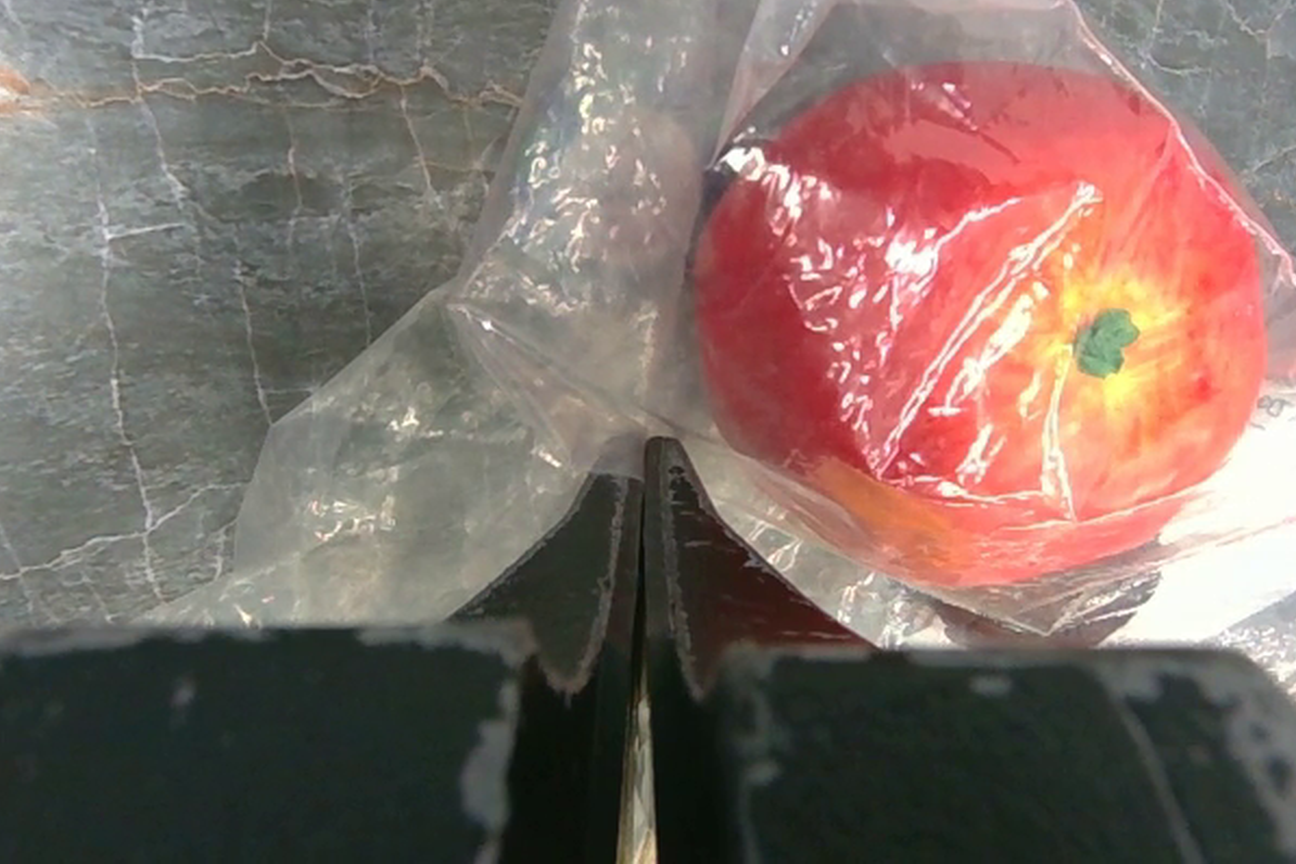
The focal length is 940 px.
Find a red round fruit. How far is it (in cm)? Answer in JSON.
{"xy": [977, 272], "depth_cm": 11.6}
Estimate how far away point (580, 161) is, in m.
0.15
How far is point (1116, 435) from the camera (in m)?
0.13
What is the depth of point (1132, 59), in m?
0.20
